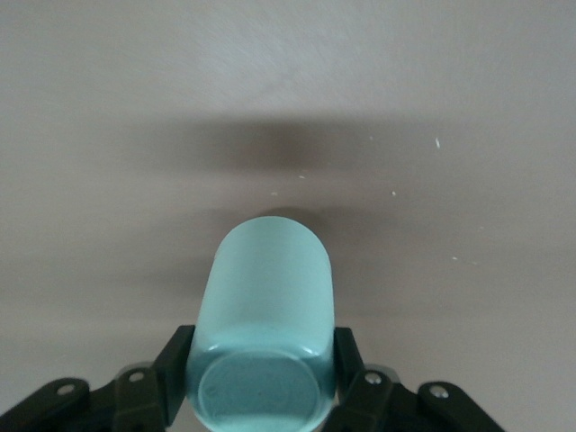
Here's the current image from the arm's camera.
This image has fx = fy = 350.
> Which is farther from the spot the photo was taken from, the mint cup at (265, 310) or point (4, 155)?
point (4, 155)
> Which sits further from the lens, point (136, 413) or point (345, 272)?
point (345, 272)
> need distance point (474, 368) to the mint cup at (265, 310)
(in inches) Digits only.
8.7
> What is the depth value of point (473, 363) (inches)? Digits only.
10.4
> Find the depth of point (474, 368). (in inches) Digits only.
10.5
